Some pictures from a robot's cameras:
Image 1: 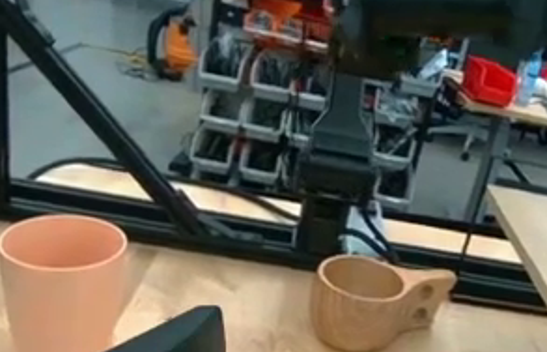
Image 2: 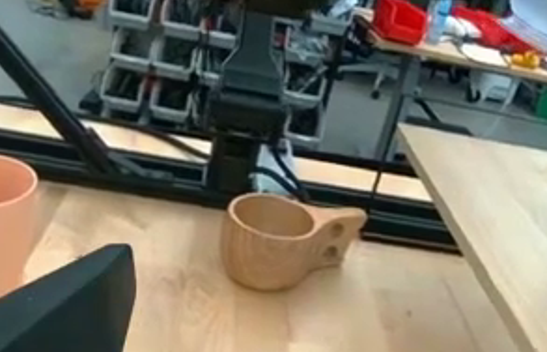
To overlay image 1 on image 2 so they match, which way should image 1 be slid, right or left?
left
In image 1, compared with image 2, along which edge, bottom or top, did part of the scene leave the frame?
bottom
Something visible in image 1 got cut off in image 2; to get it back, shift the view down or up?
up
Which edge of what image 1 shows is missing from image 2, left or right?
left
